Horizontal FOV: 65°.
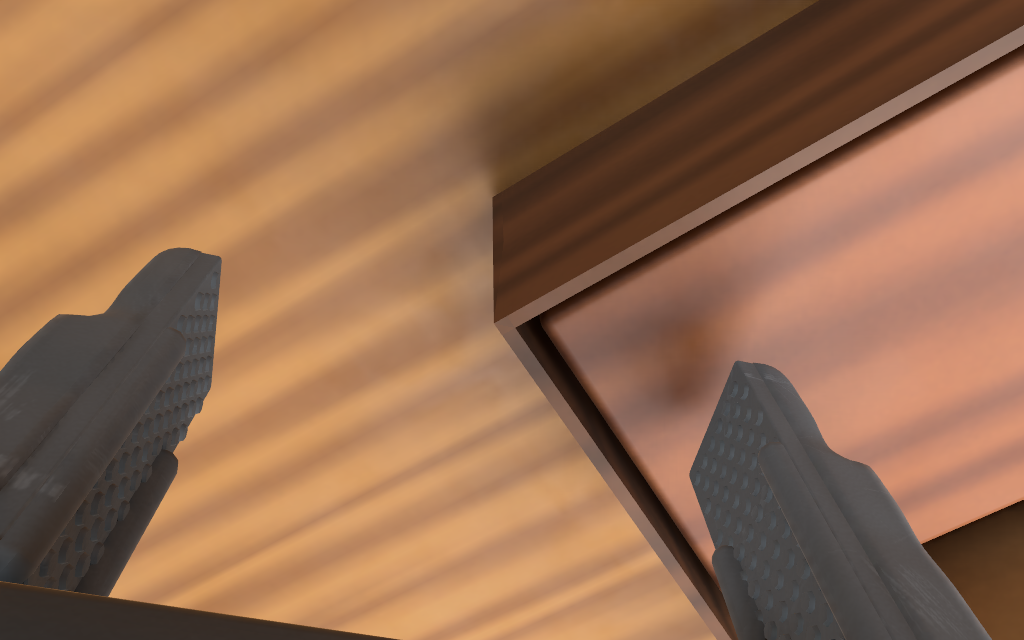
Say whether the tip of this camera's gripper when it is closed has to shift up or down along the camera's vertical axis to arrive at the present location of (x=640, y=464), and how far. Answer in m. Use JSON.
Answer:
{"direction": "down", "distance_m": 0.023}

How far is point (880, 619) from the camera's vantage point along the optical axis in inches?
3.80

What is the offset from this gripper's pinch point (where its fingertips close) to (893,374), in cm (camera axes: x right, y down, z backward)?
(8.9, 0.2, -2.0)

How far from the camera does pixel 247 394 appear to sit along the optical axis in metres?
0.26

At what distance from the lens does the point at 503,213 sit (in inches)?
8.39

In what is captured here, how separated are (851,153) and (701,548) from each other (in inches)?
3.84

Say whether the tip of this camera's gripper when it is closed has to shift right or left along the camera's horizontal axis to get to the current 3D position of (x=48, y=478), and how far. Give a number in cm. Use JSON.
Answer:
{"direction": "left", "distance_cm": 4.2}

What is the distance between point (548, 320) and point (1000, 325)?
94 mm

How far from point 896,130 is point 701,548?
103 mm

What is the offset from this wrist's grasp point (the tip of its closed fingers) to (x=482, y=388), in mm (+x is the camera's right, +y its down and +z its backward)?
(-2, 12, -106)

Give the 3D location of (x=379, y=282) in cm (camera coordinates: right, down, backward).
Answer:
(-4.0, -1.1, -24.2)

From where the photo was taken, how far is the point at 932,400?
0.578 feet

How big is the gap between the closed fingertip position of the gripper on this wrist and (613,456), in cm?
4.8

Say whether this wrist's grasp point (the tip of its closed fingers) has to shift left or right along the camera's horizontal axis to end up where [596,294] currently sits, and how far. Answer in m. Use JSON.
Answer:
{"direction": "right", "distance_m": 0.024}

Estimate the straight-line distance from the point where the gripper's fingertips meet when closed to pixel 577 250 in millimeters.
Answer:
34

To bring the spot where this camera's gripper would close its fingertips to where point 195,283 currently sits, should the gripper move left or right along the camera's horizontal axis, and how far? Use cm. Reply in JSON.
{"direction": "left", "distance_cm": 4.3}

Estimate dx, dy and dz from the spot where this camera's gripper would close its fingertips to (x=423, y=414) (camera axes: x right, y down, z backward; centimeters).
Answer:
(-2.2, 2.1, -11.0)

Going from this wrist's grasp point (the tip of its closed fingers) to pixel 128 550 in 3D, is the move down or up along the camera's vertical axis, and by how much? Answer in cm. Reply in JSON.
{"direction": "down", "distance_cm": 2.1}

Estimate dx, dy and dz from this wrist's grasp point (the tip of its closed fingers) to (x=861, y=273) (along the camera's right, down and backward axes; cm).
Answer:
(7.7, -1.9, -0.9)

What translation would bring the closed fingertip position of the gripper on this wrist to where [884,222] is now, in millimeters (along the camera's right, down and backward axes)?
(80, -29, -4)
